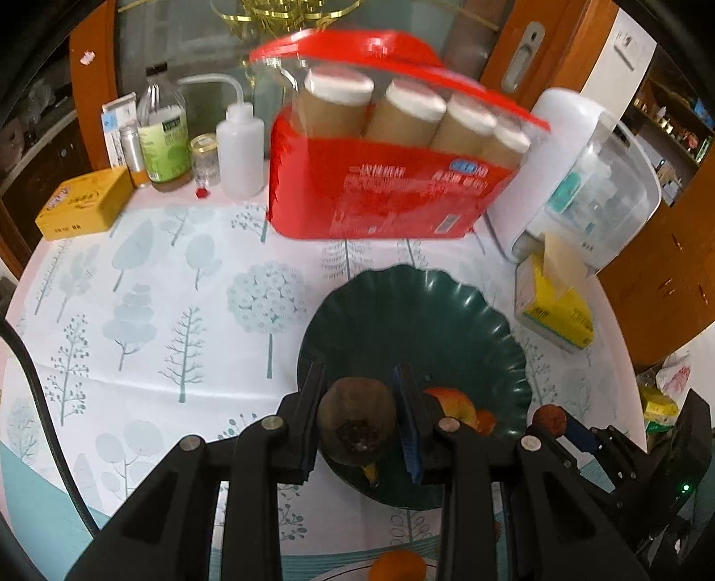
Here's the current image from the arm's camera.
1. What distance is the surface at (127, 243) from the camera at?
25.9 centimetres
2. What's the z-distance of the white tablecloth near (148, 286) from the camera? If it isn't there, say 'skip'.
24.0 centimetres
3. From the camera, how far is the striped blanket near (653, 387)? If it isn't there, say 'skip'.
skip
